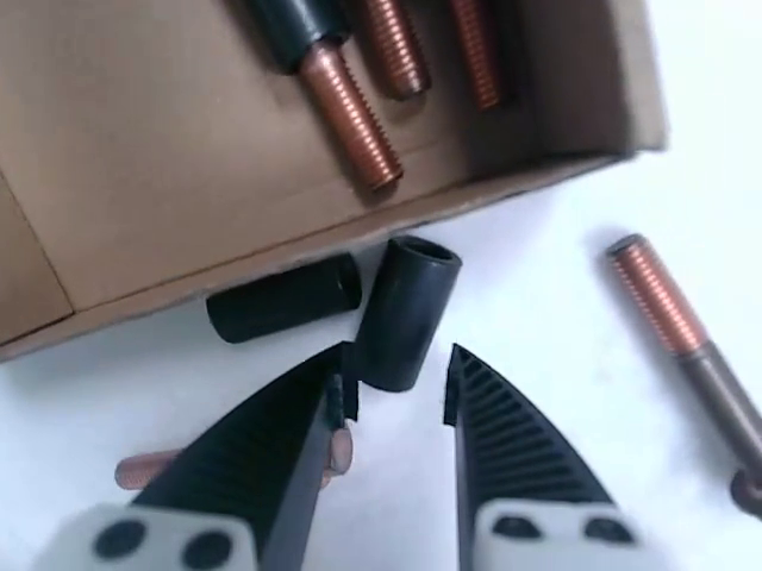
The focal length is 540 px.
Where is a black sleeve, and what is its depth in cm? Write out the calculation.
Position in the image: (405, 313)
Edges: (370, 386), (429, 240)
Span in the image = sqrt((429 - 370)**2 + (386 - 240)**2) = 157 px
True span ~ 3.9 cm
Depth = focal length * true span / span in the image = 540 * 3.9 / 157 = 13.4 cm
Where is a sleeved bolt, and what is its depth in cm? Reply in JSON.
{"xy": [344, 107], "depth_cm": 11.8}
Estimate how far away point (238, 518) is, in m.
0.079
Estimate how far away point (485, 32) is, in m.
0.111
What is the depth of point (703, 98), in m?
0.116
